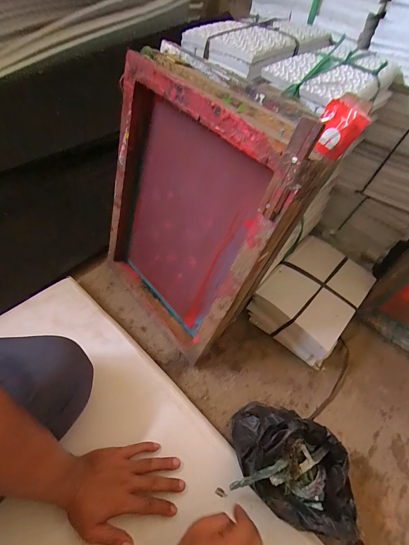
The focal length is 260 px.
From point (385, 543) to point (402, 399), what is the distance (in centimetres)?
26.0

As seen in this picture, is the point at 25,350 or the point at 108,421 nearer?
the point at 25,350

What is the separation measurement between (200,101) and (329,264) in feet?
1.663

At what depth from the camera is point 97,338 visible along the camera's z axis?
565mm

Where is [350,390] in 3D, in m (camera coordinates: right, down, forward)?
(0.326, 0.263, 0.585)

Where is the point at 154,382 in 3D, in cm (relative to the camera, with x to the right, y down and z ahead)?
(-10.0, 22.2, 52.8)

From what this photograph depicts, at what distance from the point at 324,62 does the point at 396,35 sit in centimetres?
25.7

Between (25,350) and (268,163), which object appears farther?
(25,350)

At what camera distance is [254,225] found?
34.8 cm

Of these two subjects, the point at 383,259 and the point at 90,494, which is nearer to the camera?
the point at 90,494

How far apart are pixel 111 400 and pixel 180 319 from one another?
21.2 centimetres

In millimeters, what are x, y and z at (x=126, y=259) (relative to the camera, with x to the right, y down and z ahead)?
(-203, -35, 684)

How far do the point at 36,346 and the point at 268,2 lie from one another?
72.0 cm

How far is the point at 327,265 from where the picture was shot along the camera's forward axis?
2.214ft

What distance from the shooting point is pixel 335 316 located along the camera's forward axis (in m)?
0.580

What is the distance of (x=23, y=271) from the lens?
730 mm

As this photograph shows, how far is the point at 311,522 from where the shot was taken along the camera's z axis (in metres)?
0.360

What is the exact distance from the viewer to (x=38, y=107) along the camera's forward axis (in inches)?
24.83

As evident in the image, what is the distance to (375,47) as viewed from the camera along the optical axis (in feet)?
1.598

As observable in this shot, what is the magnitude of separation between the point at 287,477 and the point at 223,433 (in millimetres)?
137

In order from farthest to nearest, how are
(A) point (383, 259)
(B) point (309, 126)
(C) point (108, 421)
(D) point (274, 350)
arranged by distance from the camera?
(A) point (383, 259) → (D) point (274, 350) → (C) point (108, 421) → (B) point (309, 126)

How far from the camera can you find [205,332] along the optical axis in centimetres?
51.0

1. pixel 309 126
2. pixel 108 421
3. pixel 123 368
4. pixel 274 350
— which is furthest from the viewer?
pixel 274 350
